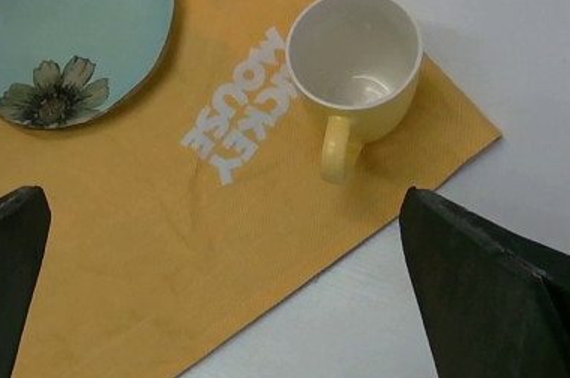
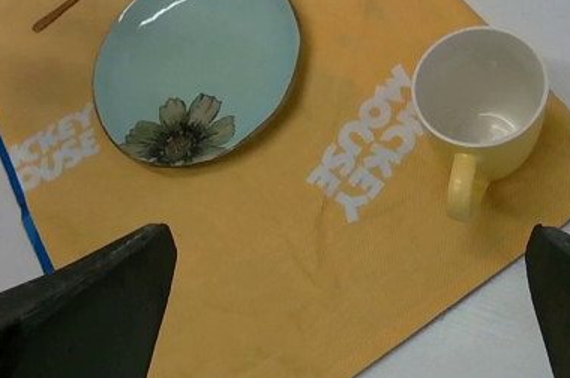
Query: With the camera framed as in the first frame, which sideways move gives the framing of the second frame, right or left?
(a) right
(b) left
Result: (b)
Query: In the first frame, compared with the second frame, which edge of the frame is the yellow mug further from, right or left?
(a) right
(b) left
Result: (a)
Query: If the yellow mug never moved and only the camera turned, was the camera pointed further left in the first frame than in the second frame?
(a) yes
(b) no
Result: (b)
